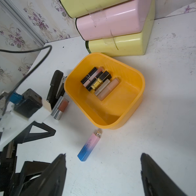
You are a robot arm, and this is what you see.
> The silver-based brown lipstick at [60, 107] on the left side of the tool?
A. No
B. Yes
B. Yes
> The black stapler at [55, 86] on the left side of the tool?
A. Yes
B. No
A. Yes
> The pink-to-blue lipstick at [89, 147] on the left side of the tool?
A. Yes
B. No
A. Yes
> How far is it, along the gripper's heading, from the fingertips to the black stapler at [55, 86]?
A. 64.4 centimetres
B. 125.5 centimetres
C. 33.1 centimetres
C. 33.1 centimetres
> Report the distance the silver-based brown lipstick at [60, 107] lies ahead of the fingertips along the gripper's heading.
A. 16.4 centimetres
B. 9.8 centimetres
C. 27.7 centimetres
C. 27.7 centimetres
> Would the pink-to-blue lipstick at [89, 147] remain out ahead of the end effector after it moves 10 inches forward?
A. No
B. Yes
A. No
